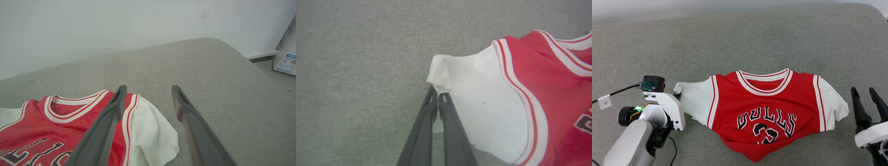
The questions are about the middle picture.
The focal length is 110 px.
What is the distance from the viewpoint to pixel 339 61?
0.426ft

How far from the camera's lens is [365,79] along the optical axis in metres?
0.127

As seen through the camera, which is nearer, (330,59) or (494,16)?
(330,59)

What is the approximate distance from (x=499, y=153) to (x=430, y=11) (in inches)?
7.75

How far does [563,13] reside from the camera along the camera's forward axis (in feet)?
0.643

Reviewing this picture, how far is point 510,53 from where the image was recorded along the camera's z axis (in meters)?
0.143

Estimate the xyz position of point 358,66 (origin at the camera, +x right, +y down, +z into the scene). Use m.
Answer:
(-0.099, -0.015, 0.130)

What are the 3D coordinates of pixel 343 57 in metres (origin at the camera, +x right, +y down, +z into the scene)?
(-0.121, -0.027, 0.132)

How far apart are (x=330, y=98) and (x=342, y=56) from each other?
5.1cm

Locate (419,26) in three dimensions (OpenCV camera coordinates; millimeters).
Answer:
(-32, -72, 153)

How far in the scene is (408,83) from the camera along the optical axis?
13.0 cm

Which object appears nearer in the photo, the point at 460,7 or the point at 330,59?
the point at 330,59

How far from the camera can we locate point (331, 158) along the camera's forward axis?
0.104 metres

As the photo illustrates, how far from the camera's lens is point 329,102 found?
11.7 cm

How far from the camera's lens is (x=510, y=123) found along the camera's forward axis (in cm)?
12.0

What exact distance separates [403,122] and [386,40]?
102 millimetres

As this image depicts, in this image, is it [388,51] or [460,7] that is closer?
[388,51]

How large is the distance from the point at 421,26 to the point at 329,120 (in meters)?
0.151

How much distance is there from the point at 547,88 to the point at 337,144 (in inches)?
9.51

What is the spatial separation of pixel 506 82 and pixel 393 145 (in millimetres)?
143

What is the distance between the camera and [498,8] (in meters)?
0.178
